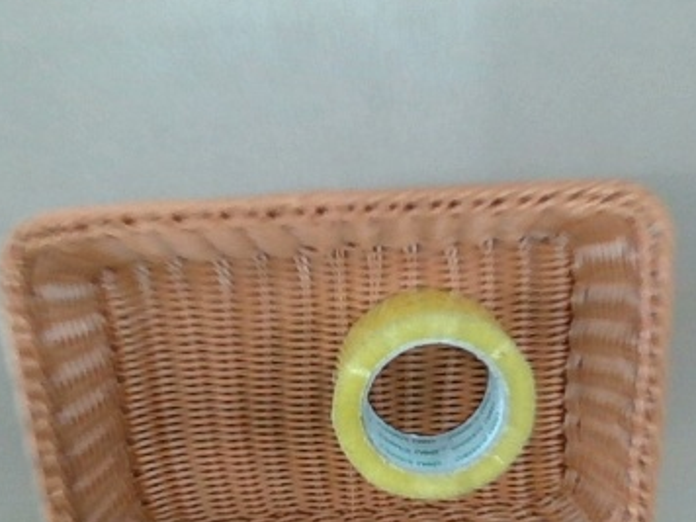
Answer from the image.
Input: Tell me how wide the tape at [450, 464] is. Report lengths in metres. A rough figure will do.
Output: ~0.11 m
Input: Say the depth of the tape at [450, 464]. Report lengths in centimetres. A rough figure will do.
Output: ~43 cm
